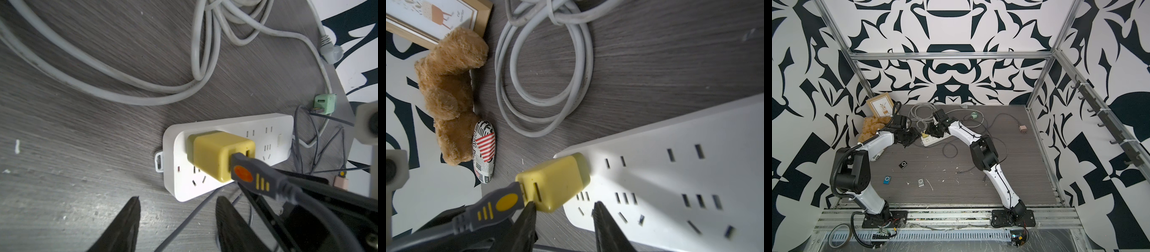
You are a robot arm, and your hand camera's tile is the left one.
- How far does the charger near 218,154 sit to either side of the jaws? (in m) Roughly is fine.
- 0.03 metres to the right to line up with the charger near 218,154.
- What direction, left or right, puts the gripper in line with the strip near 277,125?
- It's right for the strip near 277,125.
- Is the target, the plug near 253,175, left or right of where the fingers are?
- It's right for the plug near 253,175.
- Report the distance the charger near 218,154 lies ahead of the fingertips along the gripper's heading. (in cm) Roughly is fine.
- 2 centimetres.
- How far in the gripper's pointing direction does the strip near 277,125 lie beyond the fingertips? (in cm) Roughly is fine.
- 13 centimetres along the approach axis.
